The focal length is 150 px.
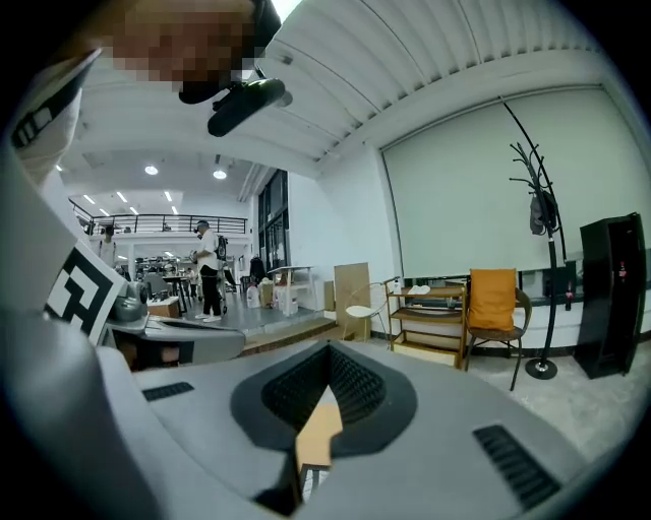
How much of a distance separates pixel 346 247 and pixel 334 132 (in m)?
1.764

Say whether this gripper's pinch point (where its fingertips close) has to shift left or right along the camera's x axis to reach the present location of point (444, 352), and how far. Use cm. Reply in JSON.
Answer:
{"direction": "right", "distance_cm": 97.6}

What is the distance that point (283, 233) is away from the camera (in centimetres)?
445.0

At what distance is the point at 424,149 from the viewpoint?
1.422 metres

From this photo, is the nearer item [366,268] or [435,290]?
[435,290]

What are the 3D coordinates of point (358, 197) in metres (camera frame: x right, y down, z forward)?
(0.411, -0.934, 2.019)

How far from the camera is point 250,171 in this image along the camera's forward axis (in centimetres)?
493.0

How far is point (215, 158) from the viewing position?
3.990 meters

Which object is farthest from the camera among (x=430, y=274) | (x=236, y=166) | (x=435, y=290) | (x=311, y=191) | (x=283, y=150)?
(x=236, y=166)

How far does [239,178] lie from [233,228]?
7.442 ft

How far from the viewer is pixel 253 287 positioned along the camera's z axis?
3090 millimetres

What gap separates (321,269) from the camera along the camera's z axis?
265.2cm

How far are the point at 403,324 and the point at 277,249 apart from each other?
14.098 feet

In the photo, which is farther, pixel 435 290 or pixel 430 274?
pixel 430 274

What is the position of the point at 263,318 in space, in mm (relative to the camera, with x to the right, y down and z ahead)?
(-997, 832, 2166)

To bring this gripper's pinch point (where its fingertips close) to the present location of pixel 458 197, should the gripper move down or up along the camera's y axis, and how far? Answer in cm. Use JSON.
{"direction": "up", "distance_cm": 74.5}

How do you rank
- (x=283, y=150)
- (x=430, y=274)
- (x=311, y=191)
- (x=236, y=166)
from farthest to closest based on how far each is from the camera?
(x=236, y=166), (x=311, y=191), (x=283, y=150), (x=430, y=274)

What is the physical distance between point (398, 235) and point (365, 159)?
1.166 meters

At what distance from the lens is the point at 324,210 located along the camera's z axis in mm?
2555

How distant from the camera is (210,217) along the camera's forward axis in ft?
19.028

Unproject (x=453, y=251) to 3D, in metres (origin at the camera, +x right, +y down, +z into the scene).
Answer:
(1.275, -0.132, 1.320)

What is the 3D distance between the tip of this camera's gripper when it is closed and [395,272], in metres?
1.746

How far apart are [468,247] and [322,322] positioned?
6.617 ft

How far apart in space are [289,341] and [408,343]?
1.355 m

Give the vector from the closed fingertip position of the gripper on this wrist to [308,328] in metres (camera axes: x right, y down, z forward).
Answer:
(-0.263, 0.802, 1.819)

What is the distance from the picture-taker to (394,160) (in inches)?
68.72
